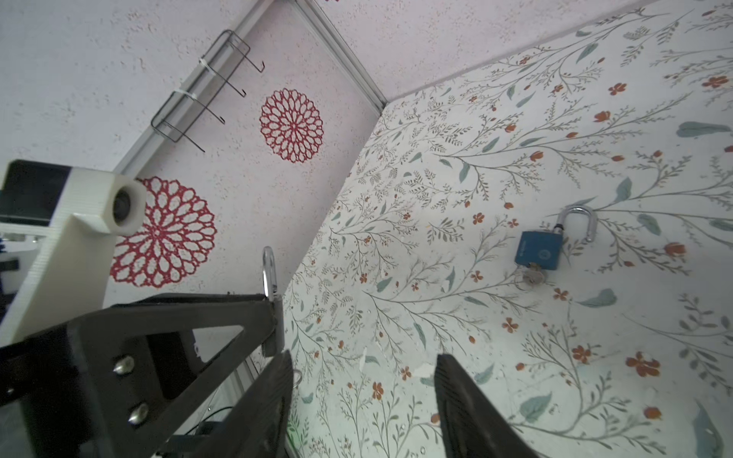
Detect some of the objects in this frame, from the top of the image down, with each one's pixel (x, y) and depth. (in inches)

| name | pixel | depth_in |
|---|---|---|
| metal hook rack | [184, 106] | 19.6 |
| blue padlock | [540, 249] | 10.5 |

